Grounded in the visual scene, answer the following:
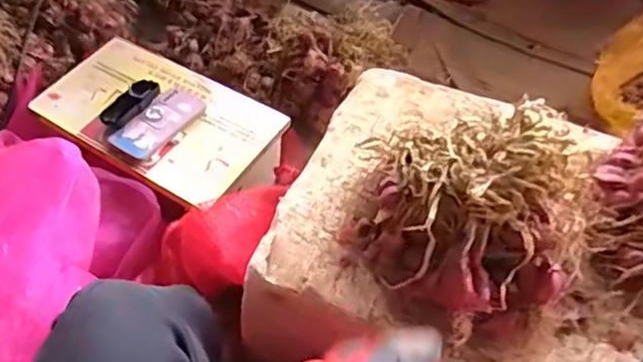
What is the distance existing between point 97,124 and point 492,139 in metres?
0.63

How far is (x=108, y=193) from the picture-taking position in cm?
84.5

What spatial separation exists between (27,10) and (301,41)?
0.56 m

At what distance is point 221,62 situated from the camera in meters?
1.19

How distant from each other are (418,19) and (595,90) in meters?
0.44

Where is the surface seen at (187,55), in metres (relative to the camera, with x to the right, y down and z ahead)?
(-0.283, -0.261, 1.211)

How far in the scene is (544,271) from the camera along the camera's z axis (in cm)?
60.3

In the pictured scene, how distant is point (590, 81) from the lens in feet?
4.42

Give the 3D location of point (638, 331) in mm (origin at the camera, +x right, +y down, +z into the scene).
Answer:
(313, 155, 660)

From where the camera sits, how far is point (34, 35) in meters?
1.09

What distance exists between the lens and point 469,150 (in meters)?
0.59

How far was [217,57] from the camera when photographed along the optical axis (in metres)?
1.19

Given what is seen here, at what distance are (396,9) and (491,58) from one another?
0.27m

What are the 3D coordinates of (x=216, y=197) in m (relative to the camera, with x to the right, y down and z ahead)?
(-0.157, 0.025, 0.853)

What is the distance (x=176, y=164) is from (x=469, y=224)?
0.48 meters

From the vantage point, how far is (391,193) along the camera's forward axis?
62.3cm

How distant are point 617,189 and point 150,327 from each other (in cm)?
51.6

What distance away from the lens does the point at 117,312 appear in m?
0.43
